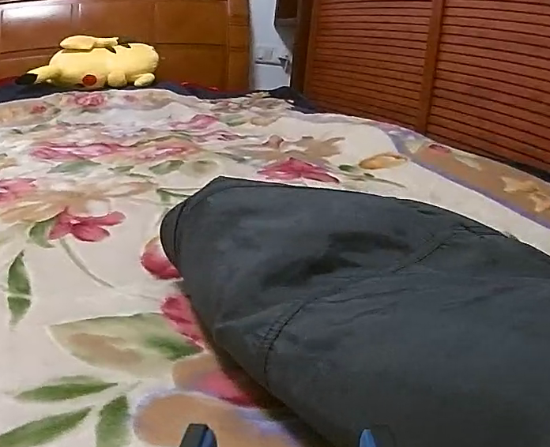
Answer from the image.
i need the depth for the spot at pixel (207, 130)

1203 mm

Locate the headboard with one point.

(74, 27)

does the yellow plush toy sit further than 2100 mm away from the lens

No

